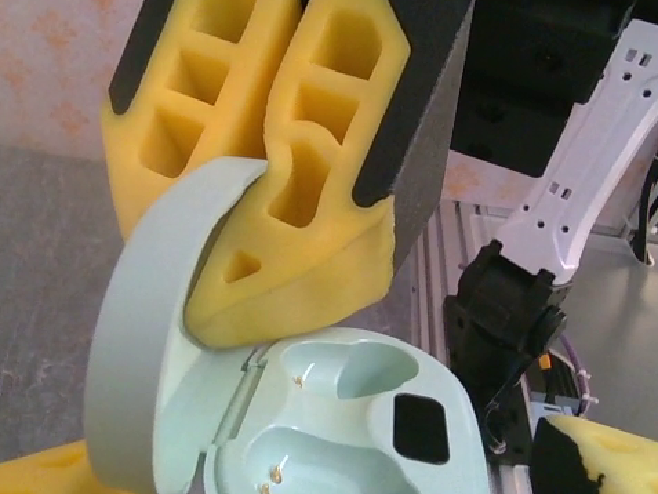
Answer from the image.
So how far away from us is the case at (348, 465) in this picture? A rough figure will do. Don't use digits.

Eight centimetres

Give the range difference of point (469, 251) relative to point (13, 324). A rough figure will do. Don't use digits.

Nineteen centimetres

Is point (226, 213) nearer to the point the photo was taken from than point (164, 331)? Answer yes or no.

No

Would point (571, 198) be farther from the viewpoint than point (156, 450)? Answer yes or no.

Yes

Estimate how far from the lens point (140, 322) is. A rough figure will do. Don't use digits.

Six centimetres

